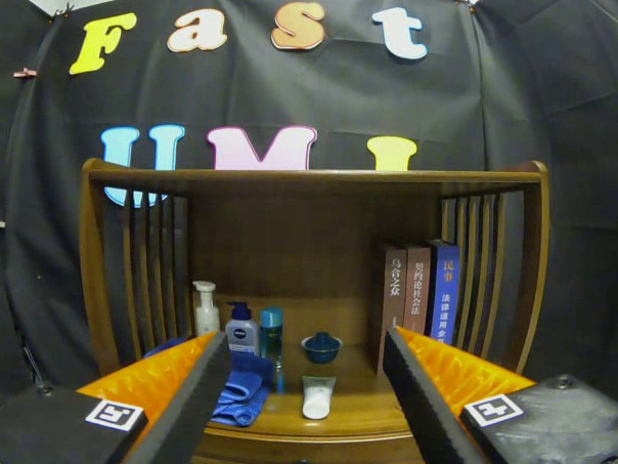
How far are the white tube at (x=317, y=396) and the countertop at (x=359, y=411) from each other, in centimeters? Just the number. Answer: 6.7
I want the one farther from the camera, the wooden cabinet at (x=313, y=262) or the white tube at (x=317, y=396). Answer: wooden cabinet
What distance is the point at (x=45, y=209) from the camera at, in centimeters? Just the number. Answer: 96.2
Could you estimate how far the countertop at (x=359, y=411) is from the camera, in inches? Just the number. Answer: 16.7
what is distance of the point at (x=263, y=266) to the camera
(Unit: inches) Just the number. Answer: 27.1
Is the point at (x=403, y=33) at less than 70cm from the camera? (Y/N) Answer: N
